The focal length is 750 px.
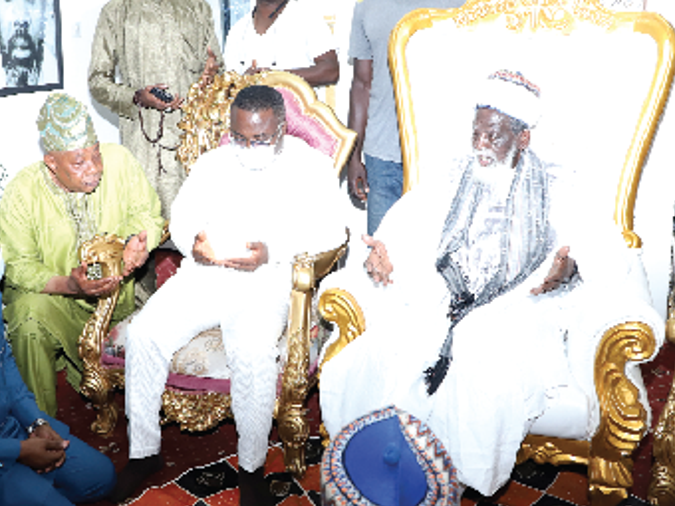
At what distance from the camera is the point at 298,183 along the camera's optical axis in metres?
3.47

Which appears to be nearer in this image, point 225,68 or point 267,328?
point 267,328

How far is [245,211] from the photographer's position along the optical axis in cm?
350

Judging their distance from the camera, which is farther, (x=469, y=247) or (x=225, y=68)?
(x=225, y=68)

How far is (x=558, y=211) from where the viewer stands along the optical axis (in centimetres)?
308

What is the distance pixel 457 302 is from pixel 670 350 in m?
2.04

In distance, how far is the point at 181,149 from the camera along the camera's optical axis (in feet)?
12.8

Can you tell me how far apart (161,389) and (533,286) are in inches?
60.9

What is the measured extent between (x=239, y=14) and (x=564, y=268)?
17.0 feet

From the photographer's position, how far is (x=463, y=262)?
3064mm

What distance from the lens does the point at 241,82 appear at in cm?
386

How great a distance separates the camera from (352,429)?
5.11 feet

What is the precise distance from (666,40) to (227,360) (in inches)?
90.6

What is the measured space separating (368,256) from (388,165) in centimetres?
117

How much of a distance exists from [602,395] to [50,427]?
2.04 m

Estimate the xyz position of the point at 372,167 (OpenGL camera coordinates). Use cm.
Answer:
(20, 49, -426)

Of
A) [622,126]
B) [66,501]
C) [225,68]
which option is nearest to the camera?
[66,501]

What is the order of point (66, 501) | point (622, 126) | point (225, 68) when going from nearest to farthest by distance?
1. point (66, 501)
2. point (622, 126)
3. point (225, 68)

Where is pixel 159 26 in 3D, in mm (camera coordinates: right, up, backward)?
(-1115, 1420, -4597)

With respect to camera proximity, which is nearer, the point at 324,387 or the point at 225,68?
the point at 324,387

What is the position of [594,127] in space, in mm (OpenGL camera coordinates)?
(1125, 551, -3323)

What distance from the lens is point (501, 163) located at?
10.2 feet

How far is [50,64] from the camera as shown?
512cm
